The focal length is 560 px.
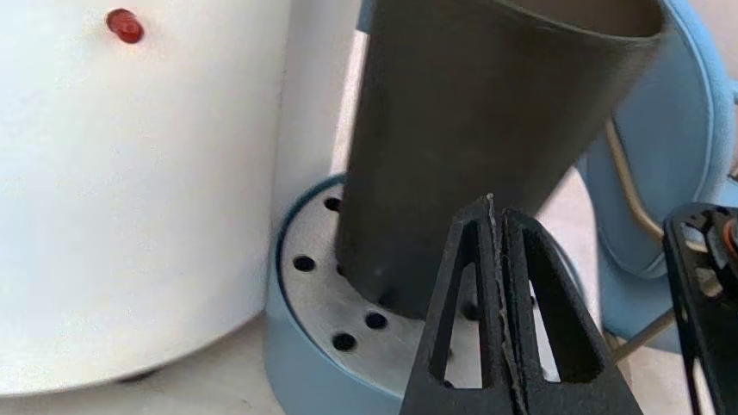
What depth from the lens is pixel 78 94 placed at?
5.63 inches

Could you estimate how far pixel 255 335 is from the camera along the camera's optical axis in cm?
24.5

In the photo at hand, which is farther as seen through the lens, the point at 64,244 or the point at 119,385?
the point at 119,385

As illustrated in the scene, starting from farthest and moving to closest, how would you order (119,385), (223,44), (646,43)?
(119,385) → (223,44) → (646,43)

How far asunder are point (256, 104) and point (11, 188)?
65 mm

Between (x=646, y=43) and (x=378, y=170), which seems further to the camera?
(x=378, y=170)

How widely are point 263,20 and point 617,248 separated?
2.358ft

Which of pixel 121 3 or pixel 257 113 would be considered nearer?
pixel 121 3

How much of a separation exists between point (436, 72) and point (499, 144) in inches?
0.97

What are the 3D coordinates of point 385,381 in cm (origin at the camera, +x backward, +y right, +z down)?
(-17.9, 0.6, 5.7)

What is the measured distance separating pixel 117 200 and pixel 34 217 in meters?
0.02

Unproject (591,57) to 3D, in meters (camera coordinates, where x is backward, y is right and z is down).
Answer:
(-0.125, 0.051, -0.035)

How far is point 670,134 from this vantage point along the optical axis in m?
0.62

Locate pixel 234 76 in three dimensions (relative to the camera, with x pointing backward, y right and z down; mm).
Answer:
(-160, -36, -36)

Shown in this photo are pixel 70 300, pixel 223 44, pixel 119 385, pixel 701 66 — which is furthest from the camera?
pixel 701 66

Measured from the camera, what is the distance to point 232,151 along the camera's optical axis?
0.577 ft

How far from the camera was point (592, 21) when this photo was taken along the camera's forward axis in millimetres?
165

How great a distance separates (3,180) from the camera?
0.502ft

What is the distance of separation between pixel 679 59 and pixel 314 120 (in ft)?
1.84

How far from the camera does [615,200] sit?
2.433 ft

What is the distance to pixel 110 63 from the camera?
0.14m

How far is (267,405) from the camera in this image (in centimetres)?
22.2

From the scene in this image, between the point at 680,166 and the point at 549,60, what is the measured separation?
0.58 m
